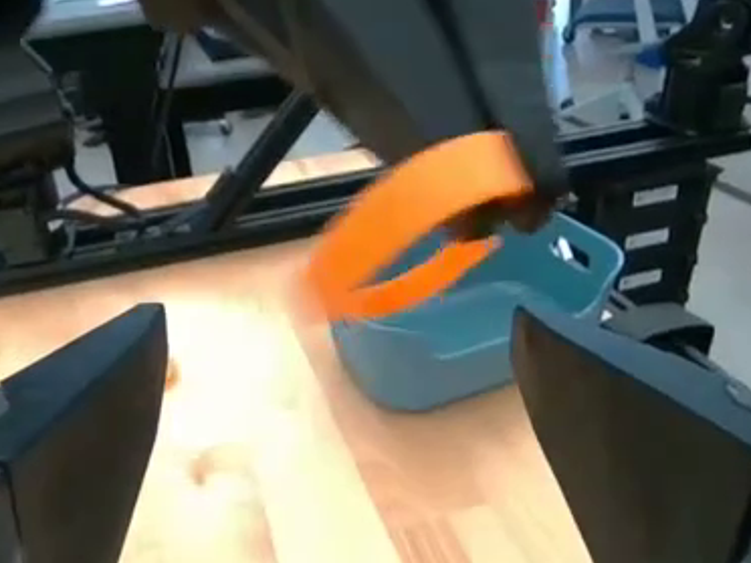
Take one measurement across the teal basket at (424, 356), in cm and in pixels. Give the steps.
Physical size ~ 15.7 cm
Opposite edges: (360, 385), (617, 246)
Size in pixels = sqrt((617 - 360)**2 + (385 - 246)**2) = 292 px
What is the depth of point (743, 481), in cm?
6.1
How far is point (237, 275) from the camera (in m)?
0.481
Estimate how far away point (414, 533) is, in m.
0.272
